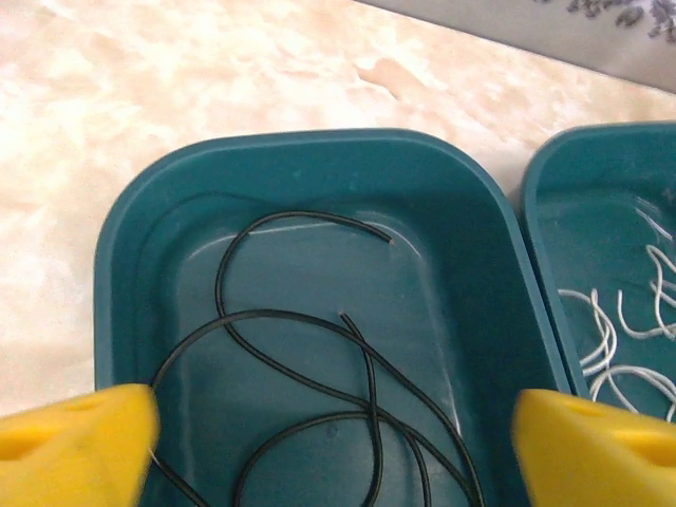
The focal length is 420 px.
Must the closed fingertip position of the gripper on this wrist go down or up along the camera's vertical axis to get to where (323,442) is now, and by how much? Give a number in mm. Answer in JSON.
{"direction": "down", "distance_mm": 53}

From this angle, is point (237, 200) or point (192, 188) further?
point (237, 200)

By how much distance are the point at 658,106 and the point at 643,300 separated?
0.16m

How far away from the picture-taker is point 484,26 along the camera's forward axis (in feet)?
0.94

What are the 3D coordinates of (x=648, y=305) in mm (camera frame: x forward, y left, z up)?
(249, -192, -30)

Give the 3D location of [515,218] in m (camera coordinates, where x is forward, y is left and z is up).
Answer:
(0.179, -0.080, 0.017)

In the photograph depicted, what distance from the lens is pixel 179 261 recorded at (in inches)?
7.83

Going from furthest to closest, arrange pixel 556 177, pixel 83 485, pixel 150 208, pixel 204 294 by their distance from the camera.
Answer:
pixel 556 177
pixel 204 294
pixel 150 208
pixel 83 485

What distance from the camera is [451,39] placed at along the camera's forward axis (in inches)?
11.33

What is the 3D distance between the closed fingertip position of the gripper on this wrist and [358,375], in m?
0.12

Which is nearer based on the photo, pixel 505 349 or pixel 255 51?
pixel 505 349

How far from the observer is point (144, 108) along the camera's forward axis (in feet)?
0.76

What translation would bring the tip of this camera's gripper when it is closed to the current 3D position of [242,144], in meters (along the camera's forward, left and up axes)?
(0.069, 0.035, 0.078)

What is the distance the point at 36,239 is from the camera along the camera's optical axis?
0.20 meters

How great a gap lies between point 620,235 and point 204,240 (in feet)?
0.82

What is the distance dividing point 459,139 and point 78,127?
223 millimetres

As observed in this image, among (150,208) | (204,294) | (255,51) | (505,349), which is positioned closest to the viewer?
(150,208)

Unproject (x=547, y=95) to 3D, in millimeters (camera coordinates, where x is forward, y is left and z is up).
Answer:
(288, -152, 113)

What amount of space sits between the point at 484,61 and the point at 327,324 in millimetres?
216

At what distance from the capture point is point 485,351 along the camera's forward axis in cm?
19.5

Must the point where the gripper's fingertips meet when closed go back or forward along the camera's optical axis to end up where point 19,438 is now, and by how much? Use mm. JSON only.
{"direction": "back", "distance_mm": 22}

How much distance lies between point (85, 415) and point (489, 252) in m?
0.16

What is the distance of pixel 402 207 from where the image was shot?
22.0 cm

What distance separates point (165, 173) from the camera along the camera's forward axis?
15.4cm

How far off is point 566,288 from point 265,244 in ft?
0.58

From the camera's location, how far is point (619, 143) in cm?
20.8
